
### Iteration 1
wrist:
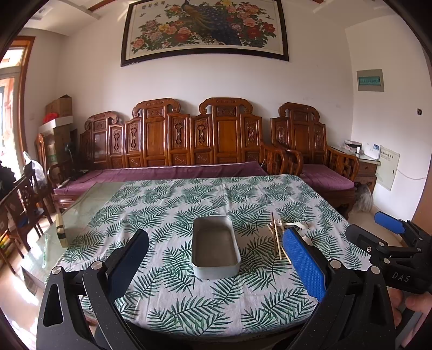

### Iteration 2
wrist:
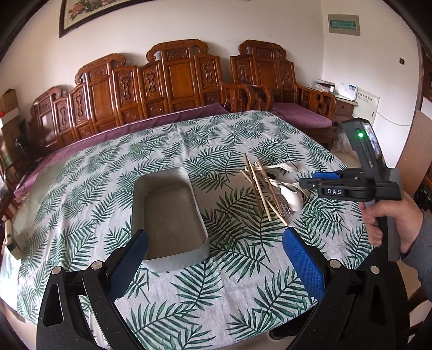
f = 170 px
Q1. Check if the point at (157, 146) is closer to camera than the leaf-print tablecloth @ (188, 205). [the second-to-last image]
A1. No

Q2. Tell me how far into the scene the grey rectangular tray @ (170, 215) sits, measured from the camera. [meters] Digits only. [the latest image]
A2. 0.334

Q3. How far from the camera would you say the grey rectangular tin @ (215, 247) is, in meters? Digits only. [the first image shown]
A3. 0.486

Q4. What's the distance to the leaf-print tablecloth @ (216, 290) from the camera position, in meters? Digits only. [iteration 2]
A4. 0.218

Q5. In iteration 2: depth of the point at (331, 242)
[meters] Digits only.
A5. 0.256

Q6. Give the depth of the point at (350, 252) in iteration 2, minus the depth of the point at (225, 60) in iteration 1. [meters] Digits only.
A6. -1.112

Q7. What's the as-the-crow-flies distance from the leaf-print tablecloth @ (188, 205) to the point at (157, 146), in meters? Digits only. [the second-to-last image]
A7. 1.069

